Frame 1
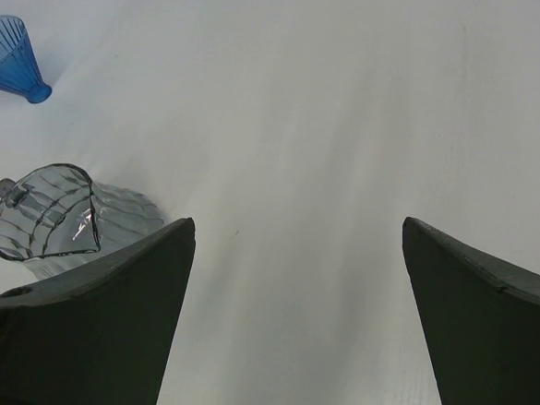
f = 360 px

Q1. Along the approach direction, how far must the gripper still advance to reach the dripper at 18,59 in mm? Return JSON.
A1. {"answer_mm": 278}

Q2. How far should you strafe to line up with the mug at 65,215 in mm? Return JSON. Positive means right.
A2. {"right_mm": -207}

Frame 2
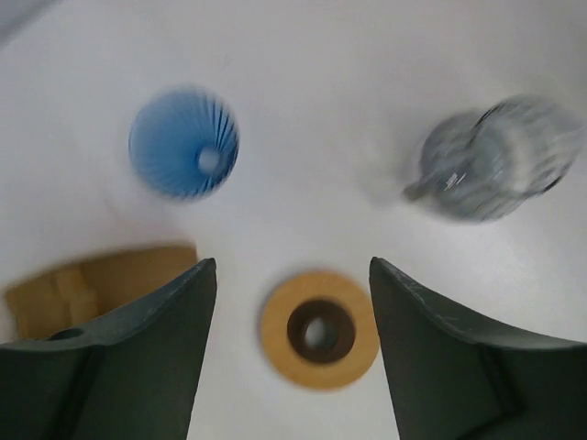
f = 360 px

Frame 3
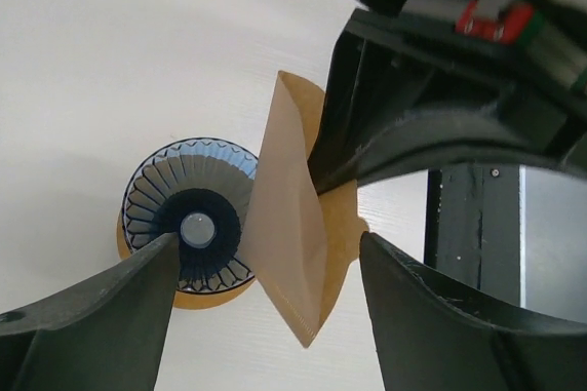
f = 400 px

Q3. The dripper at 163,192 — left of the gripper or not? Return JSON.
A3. {"answer": true}

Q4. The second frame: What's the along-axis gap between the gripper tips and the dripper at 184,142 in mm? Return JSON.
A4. {"answer_mm": 186}

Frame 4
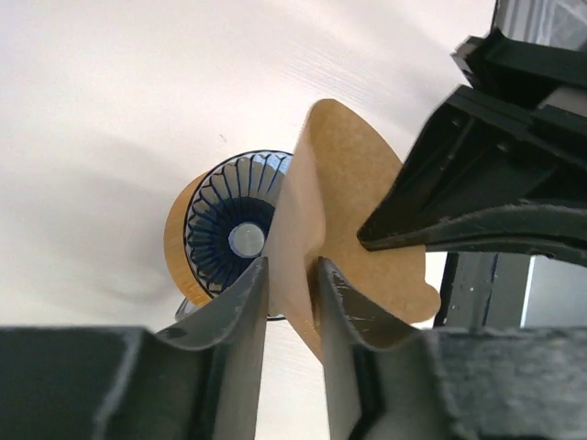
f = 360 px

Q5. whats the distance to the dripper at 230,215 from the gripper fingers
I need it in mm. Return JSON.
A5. {"answer_mm": 125}

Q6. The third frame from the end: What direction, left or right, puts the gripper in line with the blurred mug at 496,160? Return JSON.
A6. {"answer": "right"}

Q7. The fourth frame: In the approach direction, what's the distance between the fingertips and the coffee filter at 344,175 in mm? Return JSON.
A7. {"answer_mm": 57}

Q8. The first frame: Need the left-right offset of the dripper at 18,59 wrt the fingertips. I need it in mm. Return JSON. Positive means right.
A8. {"right_mm": -310}

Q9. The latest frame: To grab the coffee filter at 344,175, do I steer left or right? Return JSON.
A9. {"answer": "right"}

